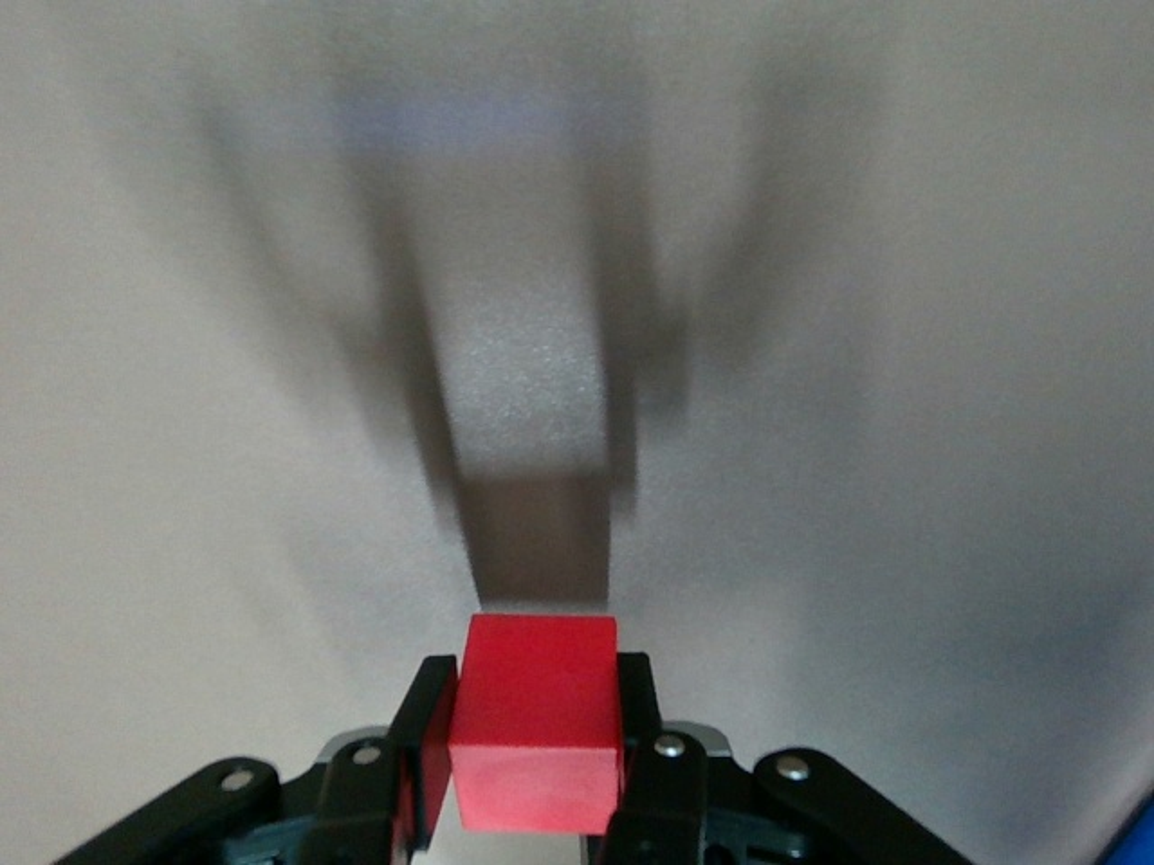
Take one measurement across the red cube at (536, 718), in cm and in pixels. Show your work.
Actual size ~ 4.4 cm
Opposite edges: (534, 830), (539, 616)
Size in the image = sqrt((539 - 534)**2 + (830 - 616)**2) = 214 px
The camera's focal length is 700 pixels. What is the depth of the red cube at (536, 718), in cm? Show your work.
Distance = focal length * actual size / size in the image = 700 * 4.4 / 214 = 14.4 cm
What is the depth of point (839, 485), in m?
0.183
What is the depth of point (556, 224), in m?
0.140
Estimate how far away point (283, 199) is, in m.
0.134
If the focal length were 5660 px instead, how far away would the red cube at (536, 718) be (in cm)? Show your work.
Distance = focal length * actual size / size in the image = 5660 * 4.4 / 214 = 116.4 cm
